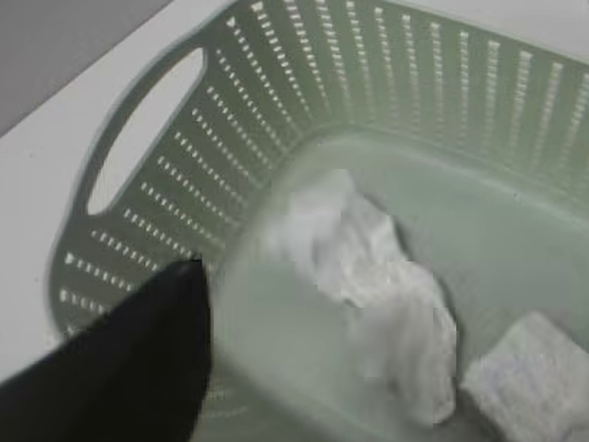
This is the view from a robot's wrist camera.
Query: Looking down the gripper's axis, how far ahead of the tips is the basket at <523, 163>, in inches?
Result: Moving straight along its axis, the tool tip reaches the level of the basket at <523, 163> after 6.8 inches.
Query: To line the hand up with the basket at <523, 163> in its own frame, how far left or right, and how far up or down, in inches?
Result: To line the gripper up with the basket at <523, 163> in its own frame, it should move 2.1 inches right and 1.9 inches down.
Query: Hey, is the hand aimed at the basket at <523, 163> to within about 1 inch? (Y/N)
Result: N
